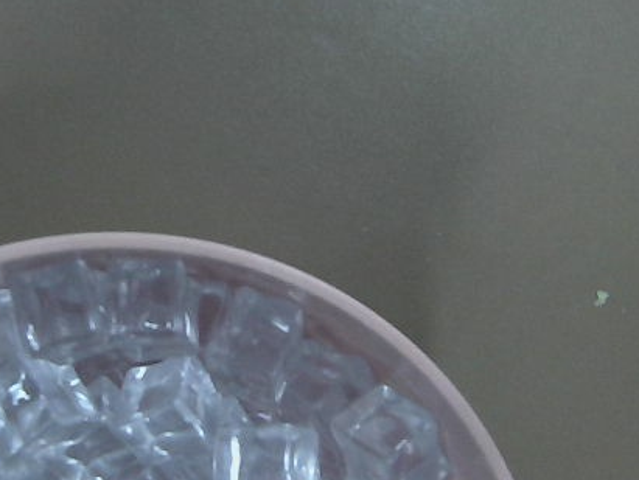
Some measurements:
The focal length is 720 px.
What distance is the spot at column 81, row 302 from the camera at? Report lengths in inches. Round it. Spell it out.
Seven inches.
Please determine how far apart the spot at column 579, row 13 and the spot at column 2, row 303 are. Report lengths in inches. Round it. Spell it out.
Nine inches.
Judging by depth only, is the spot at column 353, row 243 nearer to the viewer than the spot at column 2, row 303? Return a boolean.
False
